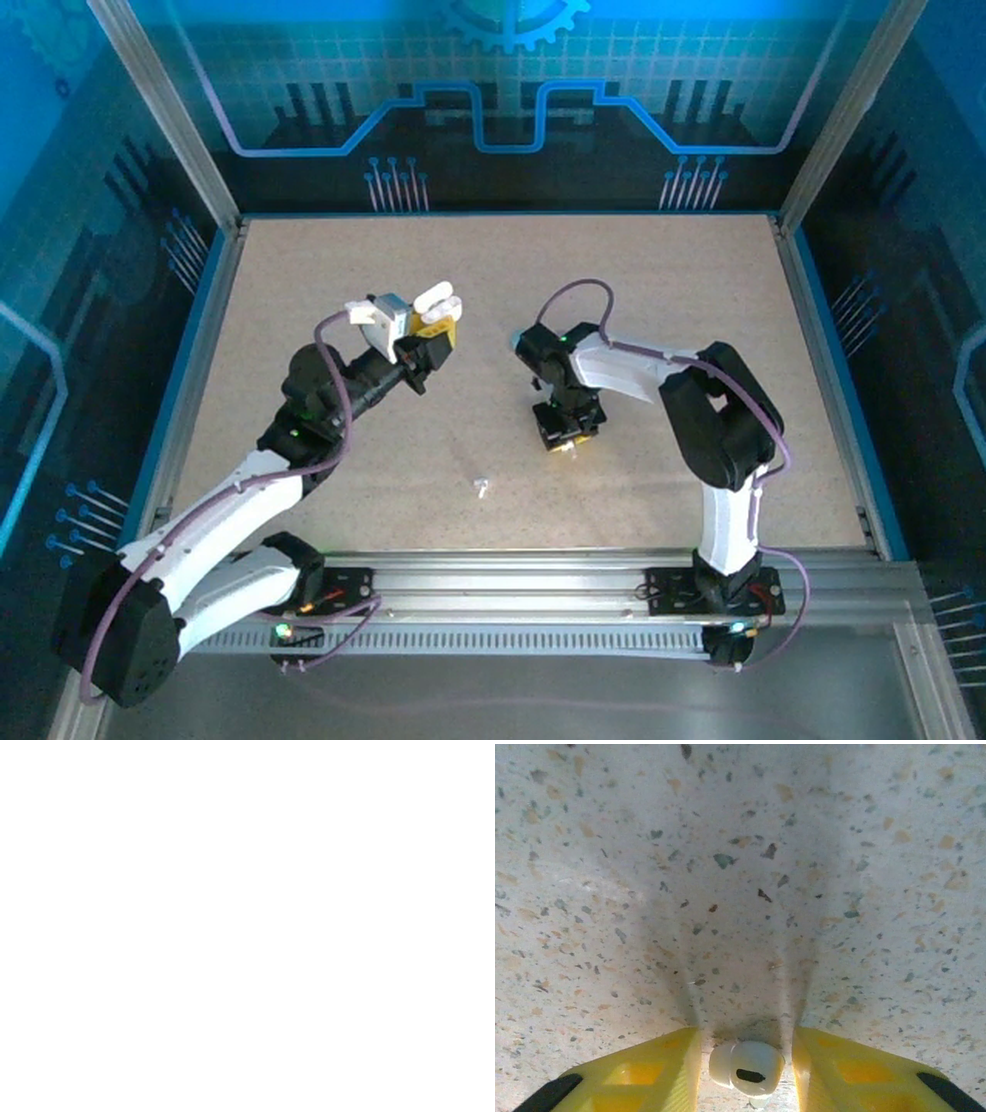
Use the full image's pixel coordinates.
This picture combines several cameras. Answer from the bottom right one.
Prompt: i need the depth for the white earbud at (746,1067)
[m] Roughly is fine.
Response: 0.08m

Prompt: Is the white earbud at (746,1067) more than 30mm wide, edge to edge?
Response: No

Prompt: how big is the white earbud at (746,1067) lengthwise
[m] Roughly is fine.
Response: 0.02m

